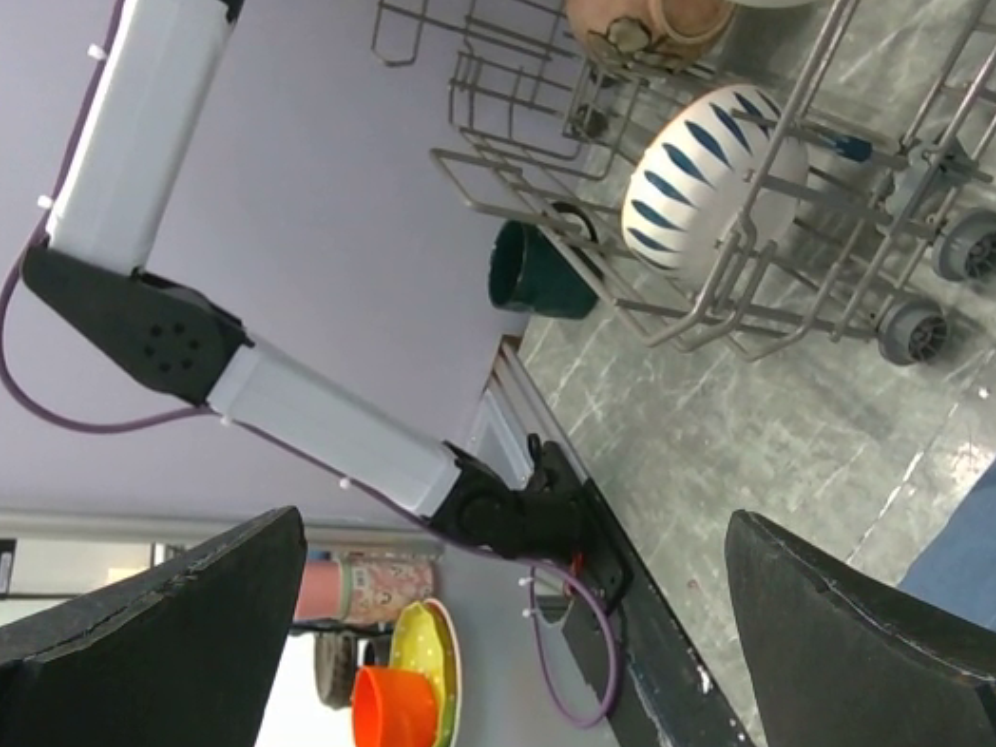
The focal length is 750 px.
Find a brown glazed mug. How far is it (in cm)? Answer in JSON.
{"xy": [664, 27], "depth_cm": 47.8}
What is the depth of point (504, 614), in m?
0.82
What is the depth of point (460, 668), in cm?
89.1
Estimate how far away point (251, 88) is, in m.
0.67
